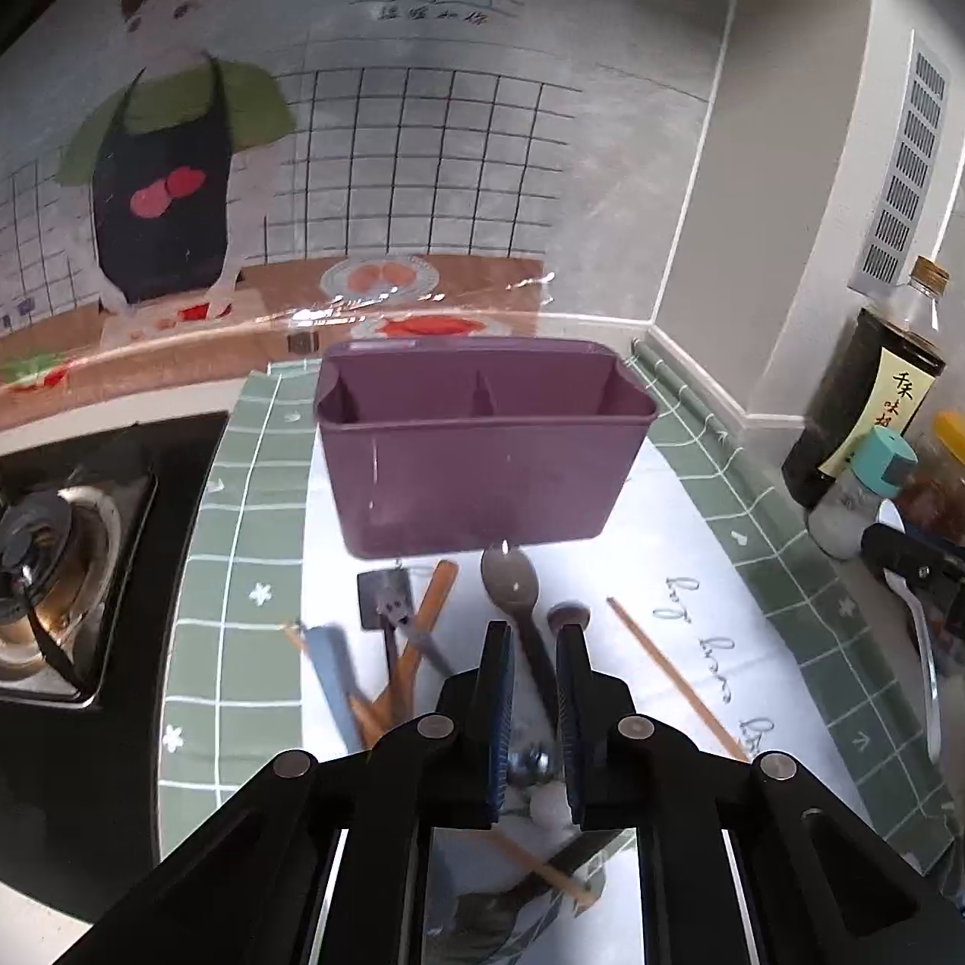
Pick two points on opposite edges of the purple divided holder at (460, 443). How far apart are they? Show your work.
Actual size ≈ 13.2 cm
Opposite edges: (482, 337), (492, 543)
Size in pixels = √((492 - 482)² + (543 - 337)²) = 206 px
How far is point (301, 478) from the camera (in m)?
0.321
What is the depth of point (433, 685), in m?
0.231
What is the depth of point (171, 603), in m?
0.222
